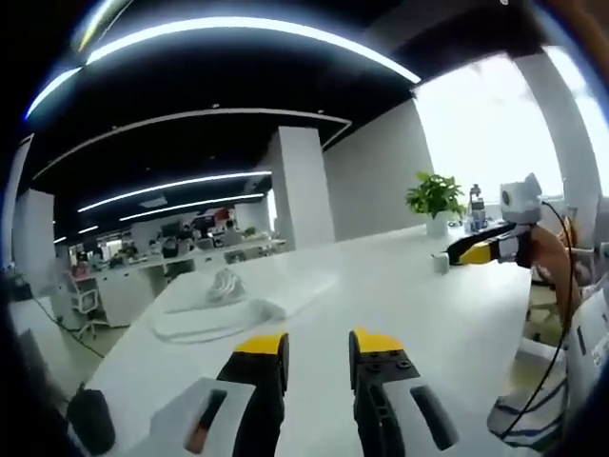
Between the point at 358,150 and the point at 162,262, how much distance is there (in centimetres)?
354.5

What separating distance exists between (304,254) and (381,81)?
2677 millimetres

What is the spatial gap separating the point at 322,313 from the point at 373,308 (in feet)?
0.281

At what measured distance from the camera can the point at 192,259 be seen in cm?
211.1

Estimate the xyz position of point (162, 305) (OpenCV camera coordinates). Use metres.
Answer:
(-0.421, 0.177, 0.420)

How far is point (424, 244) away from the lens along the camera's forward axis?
2.583ft

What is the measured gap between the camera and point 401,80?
1937mm

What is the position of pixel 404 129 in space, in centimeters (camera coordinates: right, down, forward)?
(129.9, -160.6, 235.2)

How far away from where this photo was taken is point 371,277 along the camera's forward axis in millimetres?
473

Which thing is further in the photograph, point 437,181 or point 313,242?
point 313,242

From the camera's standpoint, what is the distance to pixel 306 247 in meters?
3.112

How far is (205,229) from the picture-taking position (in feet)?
15.132

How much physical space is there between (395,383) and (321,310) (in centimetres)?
28.8

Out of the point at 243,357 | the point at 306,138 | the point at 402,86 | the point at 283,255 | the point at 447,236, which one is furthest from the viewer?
the point at 306,138

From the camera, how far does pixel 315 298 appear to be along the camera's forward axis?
39.6cm

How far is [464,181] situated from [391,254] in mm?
2013

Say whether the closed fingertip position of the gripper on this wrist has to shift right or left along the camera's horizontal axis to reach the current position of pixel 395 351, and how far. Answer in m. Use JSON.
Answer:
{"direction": "right", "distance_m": 0.040}

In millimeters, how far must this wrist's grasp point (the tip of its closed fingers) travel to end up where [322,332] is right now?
157

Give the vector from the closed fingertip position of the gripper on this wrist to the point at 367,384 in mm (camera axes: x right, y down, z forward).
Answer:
(22, 2, -65)

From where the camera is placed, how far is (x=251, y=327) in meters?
0.293

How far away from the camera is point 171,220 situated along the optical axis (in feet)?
14.486

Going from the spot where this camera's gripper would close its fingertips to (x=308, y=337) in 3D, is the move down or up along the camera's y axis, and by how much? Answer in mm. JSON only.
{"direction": "down", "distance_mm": 80}

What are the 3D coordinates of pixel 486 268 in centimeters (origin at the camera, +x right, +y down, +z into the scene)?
(39.9, 6.4, 33.6)

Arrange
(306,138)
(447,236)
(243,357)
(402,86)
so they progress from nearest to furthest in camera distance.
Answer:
(243,357) → (447,236) → (402,86) → (306,138)

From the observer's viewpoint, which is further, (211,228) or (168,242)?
(211,228)

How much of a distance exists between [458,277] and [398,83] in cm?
299.2

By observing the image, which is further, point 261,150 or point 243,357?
point 261,150
